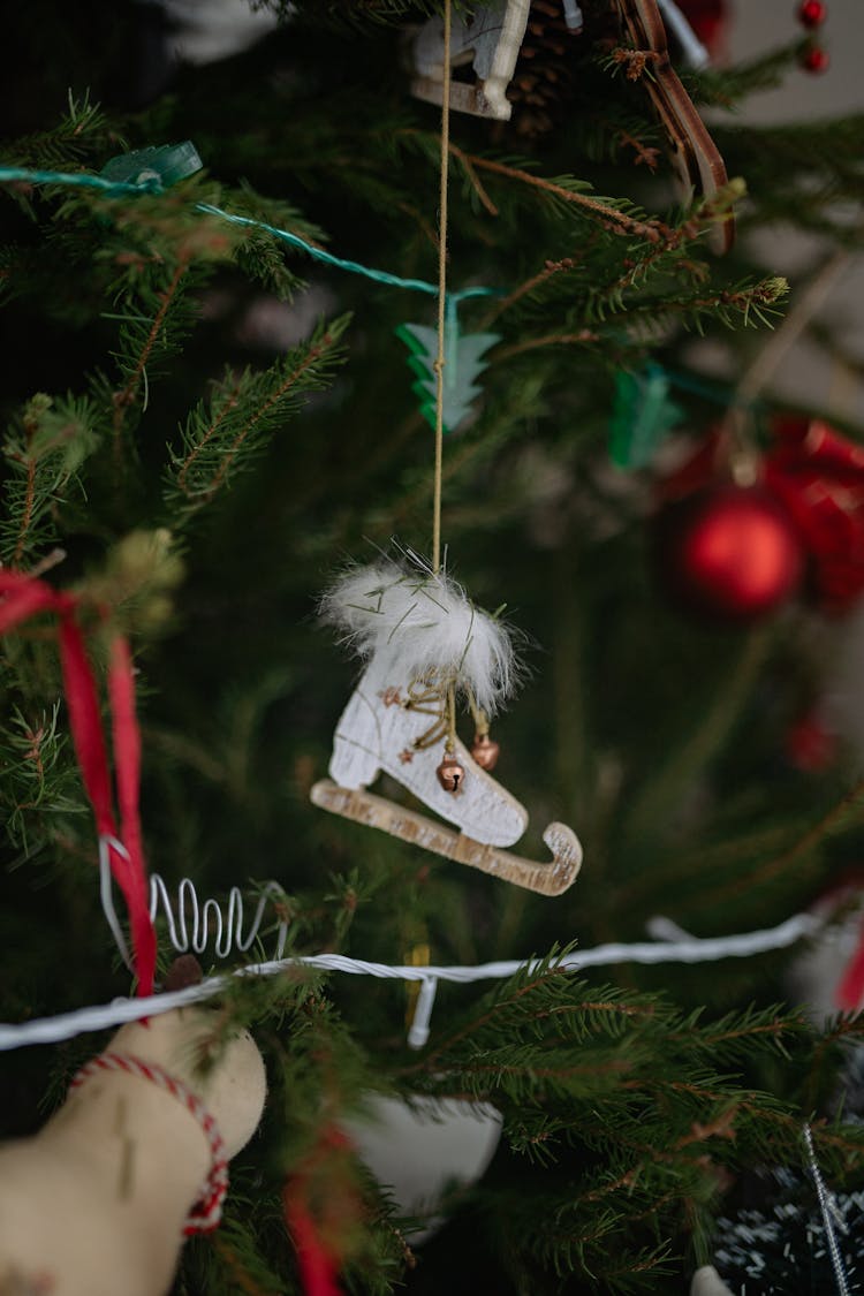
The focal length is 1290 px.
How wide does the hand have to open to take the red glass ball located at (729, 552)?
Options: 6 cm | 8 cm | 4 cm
6 cm

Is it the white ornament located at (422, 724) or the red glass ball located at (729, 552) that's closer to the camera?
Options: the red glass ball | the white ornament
the white ornament

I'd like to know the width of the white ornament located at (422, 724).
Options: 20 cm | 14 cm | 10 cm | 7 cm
7 cm

